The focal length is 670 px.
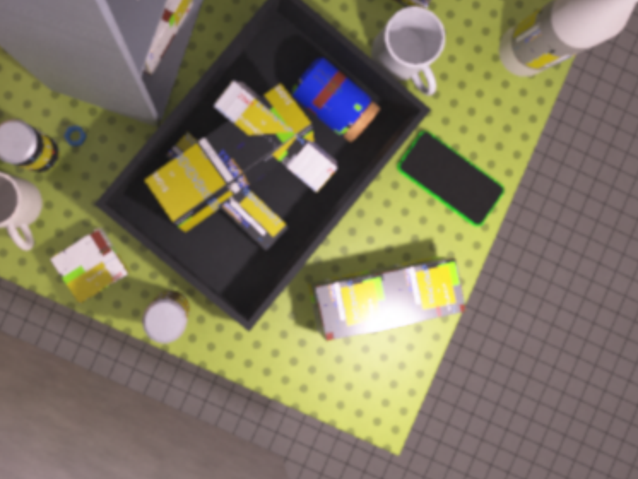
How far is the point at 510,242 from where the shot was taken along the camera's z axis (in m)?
1.741

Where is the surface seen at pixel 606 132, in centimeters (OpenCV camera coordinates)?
(72.3, -27.3, 177.8)

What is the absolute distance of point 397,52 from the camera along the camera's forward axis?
38.12 inches

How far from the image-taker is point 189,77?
925mm

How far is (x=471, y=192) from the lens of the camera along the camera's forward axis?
98.3cm

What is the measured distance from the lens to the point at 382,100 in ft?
3.171

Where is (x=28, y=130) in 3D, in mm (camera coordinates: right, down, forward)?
(-346, -130, 764)

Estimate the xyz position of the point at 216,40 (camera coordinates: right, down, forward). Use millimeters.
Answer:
(-145, -283, 930)

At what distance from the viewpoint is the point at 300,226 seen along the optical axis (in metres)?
0.950

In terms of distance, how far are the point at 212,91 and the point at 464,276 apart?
0.446 metres

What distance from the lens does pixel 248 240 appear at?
3.078ft

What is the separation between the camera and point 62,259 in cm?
87.0

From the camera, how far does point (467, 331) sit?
67.94 inches
